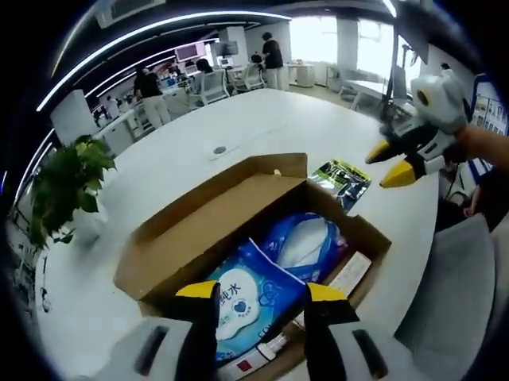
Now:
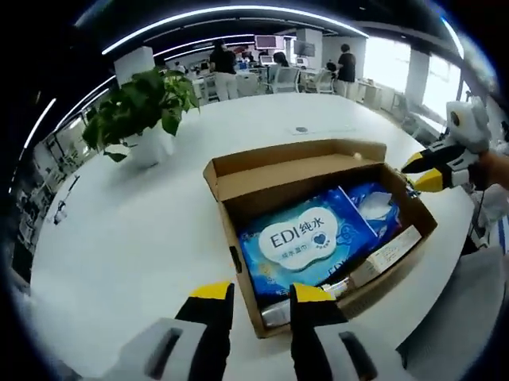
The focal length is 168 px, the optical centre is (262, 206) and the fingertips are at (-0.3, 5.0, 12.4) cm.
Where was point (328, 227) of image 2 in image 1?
[246, 292]
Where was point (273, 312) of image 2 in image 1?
[221, 374]
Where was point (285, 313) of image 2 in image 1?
[231, 374]
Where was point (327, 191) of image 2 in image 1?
[237, 249]
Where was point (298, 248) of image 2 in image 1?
[222, 320]
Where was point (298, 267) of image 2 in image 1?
[229, 336]
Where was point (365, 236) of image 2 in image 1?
[291, 291]
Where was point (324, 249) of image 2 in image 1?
[247, 317]
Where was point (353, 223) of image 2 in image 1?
[275, 278]
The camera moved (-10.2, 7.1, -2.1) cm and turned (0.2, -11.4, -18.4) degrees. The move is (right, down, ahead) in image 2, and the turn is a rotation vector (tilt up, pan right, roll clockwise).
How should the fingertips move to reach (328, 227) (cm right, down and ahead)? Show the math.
In image 1: (246, 292)
Lens distortion: too large to triangulate
Depth by eye ≈ 21.0 cm
Right of the camera ≈ 8.7 cm
Down from the camera ≈ 2.8 cm
Offset = (right, down, depth) - fingertips = (8.7, 2.8, 21.0) - (-0.3, 5.0, 12.4) = (9.0, -2.2, 8.6) cm
If I closed now, would that point be between the fingertips? no
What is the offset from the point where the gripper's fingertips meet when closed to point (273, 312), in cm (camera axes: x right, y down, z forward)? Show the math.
In image 1: (221, 374)
Lens distortion: too large to triangulate
Depth by eye ≈ 15.9 cm
Right of the camera ≈ 1.2 cm
Down from the camera ≈ 11.7 cm
Offset = (right, down, depth) - fingertips = (1.2, 11.7, 15.9) - (-0.3, 5.0, 12.4) = (1.5, 6.7, 3.5) cm
If I closed now, would that point be between the fingertips? no
